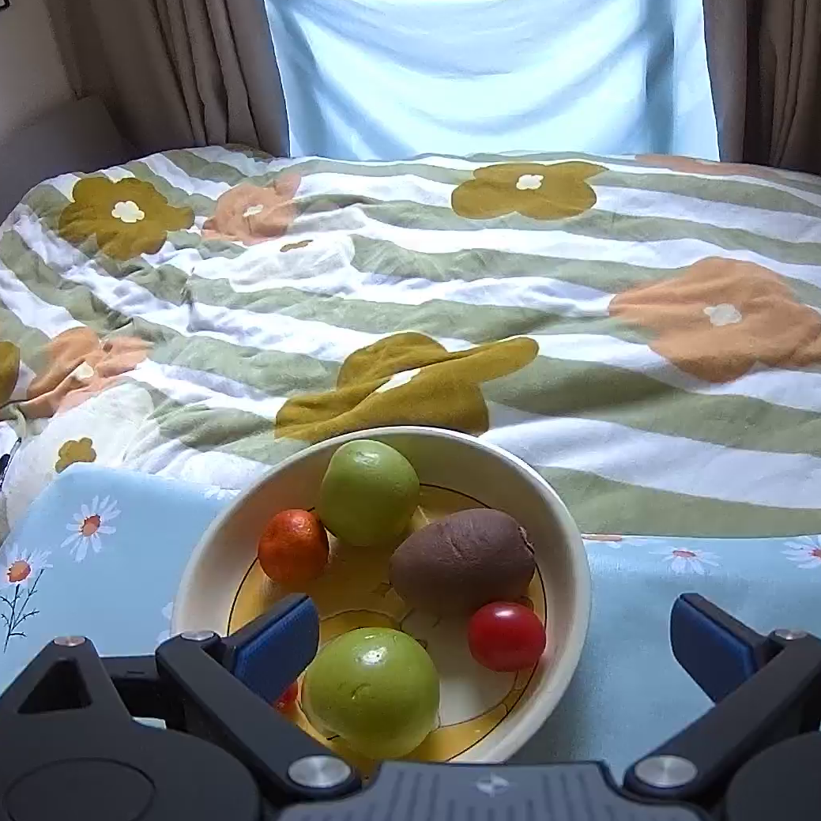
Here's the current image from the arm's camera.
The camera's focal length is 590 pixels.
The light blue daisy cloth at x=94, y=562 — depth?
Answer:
Around 12.7 in.
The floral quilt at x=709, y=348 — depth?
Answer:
Around 25.2 in.
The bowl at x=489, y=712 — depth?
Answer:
Around 9.3 in.
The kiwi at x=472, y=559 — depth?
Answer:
Around 9.9 in.
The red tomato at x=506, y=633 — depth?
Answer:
Around 9.3 in.
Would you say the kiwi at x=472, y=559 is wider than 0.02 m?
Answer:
Yes
